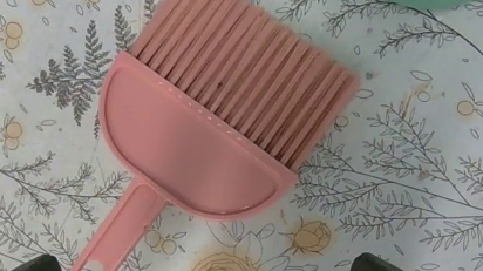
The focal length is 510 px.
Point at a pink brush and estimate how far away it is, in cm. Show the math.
Position in the image: (225, 95)
Edges: (100, 110), (250, 215)
Apparent size = sqrt((250 - 100)^2 + (215 - 110)^2) = 183 px
Real size ≈ 10.4 cm
Depth = focal length * real size / apparent size = 510 * 10.4 / 183 = 29.0 cm
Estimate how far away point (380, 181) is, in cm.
27.3
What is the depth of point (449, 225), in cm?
26.8
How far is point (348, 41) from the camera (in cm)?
27.8
